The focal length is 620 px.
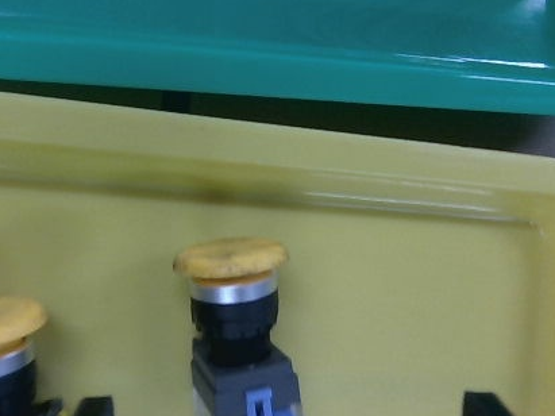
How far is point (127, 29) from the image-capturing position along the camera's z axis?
214 millimetres

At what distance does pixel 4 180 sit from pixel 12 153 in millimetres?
19

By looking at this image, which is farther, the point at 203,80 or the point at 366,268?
the point at 366,268

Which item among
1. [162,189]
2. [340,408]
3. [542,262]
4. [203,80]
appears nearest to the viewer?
[203,80]

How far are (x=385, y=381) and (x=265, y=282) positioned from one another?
8.2 centimetres

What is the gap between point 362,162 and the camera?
0.693 ft

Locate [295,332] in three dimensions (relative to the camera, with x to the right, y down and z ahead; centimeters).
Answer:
(0.7, 4.7, 23.9)

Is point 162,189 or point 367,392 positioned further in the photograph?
point 367,392

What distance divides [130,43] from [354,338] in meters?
0.139

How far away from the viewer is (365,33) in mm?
243

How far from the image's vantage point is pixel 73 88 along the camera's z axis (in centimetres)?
20.0

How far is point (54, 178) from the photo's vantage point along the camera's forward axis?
0.676 ft

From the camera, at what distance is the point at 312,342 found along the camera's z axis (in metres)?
0.242

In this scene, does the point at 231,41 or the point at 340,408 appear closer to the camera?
the point at 231,41

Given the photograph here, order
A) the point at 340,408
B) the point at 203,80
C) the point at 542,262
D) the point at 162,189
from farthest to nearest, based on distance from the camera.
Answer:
the point at 542,262 > the point at 340,408 > the point at 162,189 > the point at 203,80

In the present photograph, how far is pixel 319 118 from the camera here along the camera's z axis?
0.239m

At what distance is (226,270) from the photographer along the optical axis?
194 mm

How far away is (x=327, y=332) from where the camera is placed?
0.798 ft

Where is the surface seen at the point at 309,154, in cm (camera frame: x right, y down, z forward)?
(1.1, -1.8, 20.5)

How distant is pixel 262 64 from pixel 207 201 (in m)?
0.055

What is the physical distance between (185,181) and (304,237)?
51 millimetres

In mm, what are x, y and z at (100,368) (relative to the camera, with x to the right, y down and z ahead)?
(-62, 56, 218)
